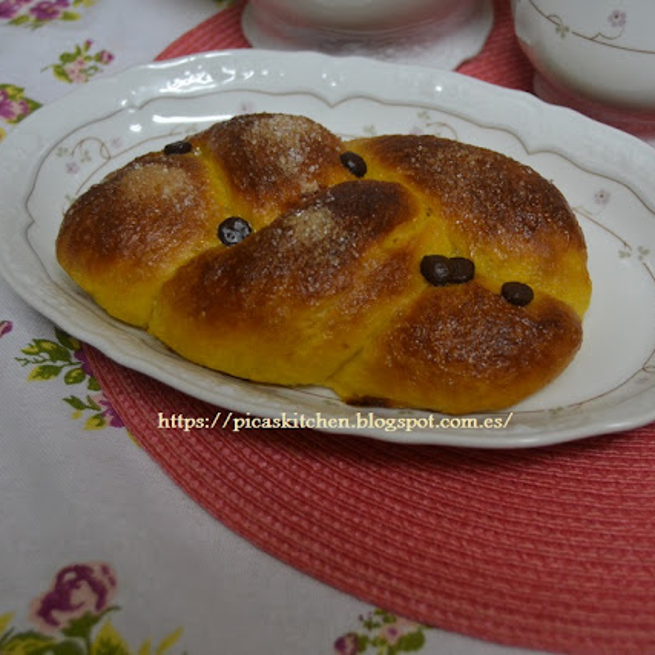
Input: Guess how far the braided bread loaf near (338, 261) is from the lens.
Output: 32.5 centimetres
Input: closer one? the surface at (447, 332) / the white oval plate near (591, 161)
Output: the surface at (447, 332)
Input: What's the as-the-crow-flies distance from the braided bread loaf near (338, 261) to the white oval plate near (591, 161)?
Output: 11.4 centimetres
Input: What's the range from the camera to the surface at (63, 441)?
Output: 33.6 centimetres
